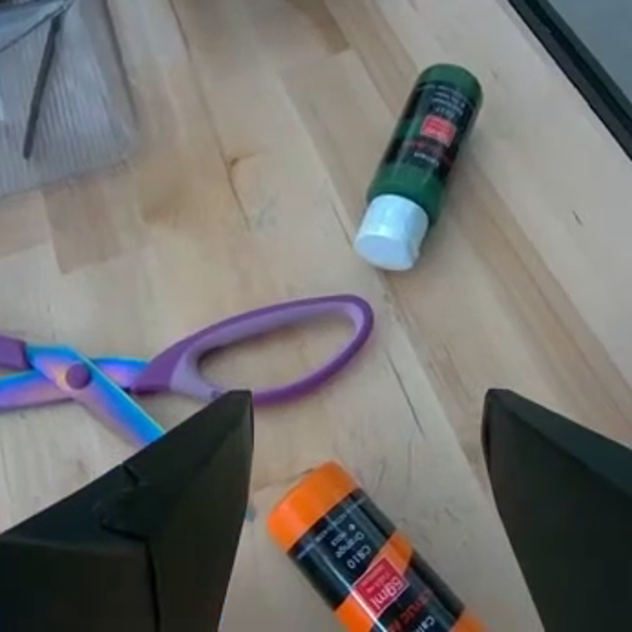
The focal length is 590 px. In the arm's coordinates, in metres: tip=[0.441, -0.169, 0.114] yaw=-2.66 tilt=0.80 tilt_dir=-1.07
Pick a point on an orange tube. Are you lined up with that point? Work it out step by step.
Orange tube: at (358, 558)
Spot straight below the gripper: (355, 492)
Offset right in the picture: about 0.001 m
Offset up in the picture: about -0.020 m
Picture right, in the arm's axes = (cos(yaw), sin(yaw)) = (cos(-2.66), sin(-2.66)) = (-0.886, -0.463)
Picture up, in the arm's axes = (-sin(yaw), cos(yaw)) = (0.463, -0.886)
Move = offset right * picture right + offset up * picture up = 0.001 * (-0.886, -0.463) + (-0.020) * (0.463, -0.886) = (-0.010, 0.017) m
Goal = tip + move = (0.441, -0.169) + (-0.010, 0.017) = (0.431, -0.152) m
Length of the move = sqrt((-0.010)^2 + 0.017^2) = 0.01972 m
Lined up (within 0.02 m)? 0.01972 < 0.02, so yes
